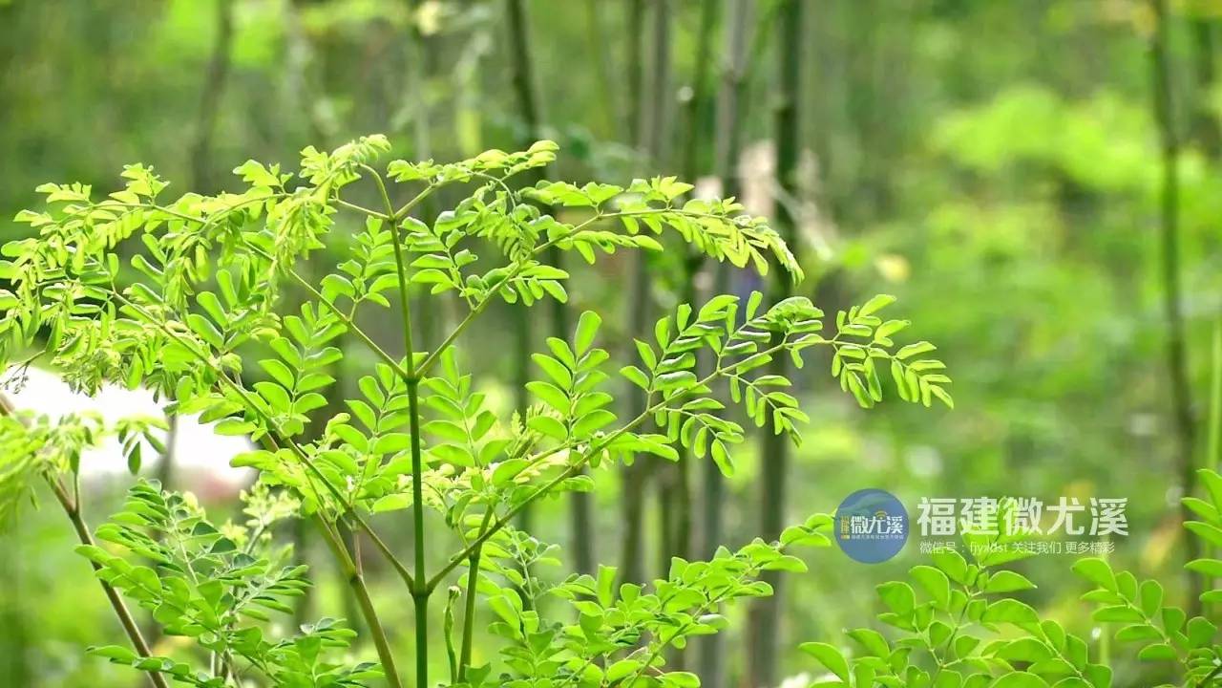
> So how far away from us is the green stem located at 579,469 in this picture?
864 mm
